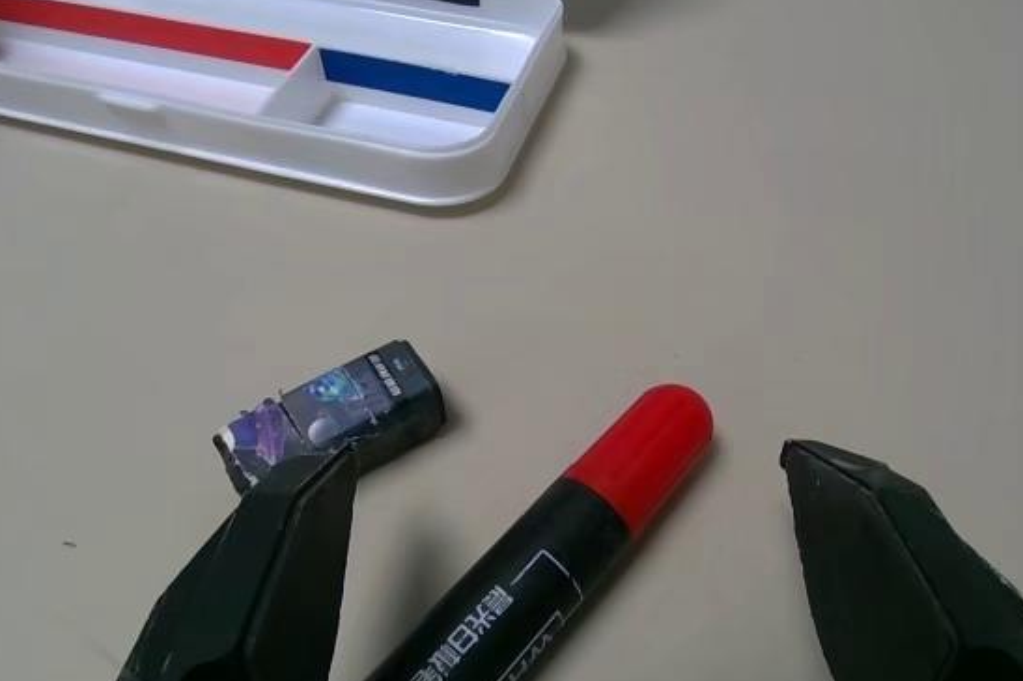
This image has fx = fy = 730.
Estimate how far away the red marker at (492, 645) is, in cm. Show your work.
Actual span ≈ 1.8 cm
Edge pixels: (443, 599), (526, 677)
Span in the image = √((526 − 443)² + (677 − 599)²) = 114 px
Depth = focal length × actual span / span in the image = 730 × 1.8 / 114 = 11.5 cm
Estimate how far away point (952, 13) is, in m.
0.23
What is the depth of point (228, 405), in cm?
15.3
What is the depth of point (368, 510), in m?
0.14
